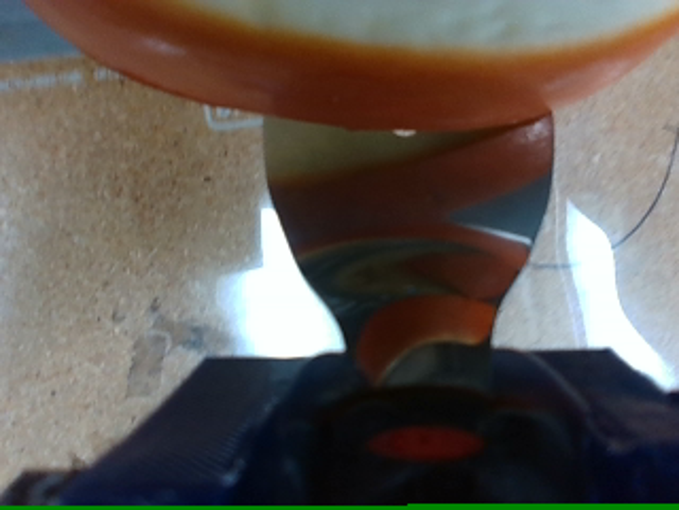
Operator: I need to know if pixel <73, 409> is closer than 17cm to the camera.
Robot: No
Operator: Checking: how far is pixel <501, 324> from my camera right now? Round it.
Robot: 28cm
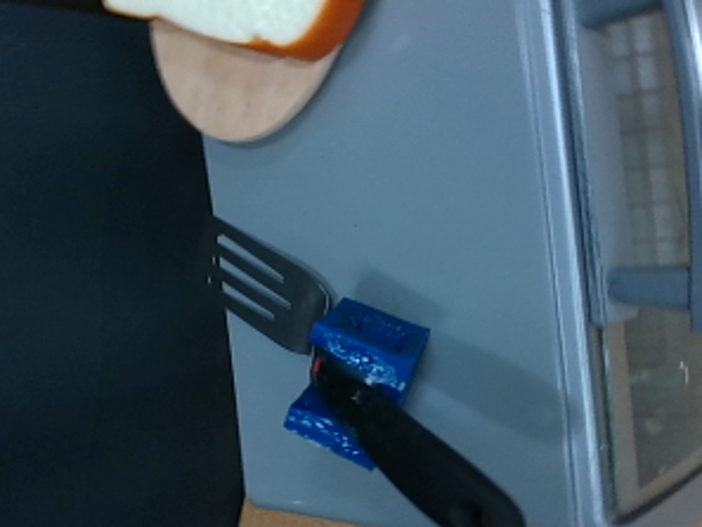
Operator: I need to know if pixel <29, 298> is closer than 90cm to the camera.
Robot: Yes
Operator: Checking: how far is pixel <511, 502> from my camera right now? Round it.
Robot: 23cm
